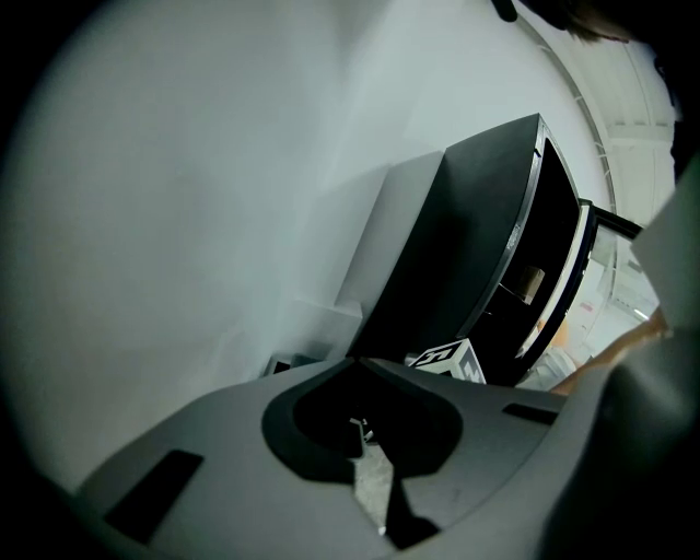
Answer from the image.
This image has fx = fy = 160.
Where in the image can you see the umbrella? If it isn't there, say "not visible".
not visible

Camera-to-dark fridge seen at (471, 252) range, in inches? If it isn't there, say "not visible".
11.4 inches

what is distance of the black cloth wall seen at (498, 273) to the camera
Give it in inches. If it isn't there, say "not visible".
not visible

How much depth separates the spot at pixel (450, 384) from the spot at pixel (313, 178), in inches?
9.3 inches

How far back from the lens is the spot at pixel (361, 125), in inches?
13.9 inches

